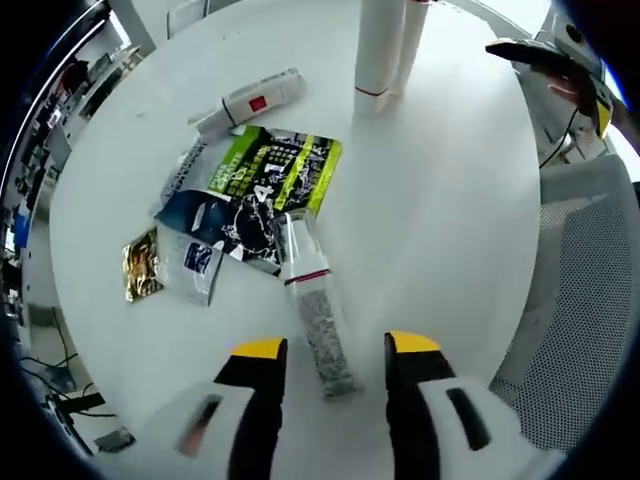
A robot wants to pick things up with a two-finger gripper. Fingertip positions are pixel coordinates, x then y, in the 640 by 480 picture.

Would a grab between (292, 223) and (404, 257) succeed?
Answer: No

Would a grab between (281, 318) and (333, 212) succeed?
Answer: Yes

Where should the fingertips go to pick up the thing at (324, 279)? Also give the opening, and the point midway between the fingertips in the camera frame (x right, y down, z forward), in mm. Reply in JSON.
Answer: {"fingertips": [[283, 311], [353, 288]], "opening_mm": 49, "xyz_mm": [-4, 40, 134]}

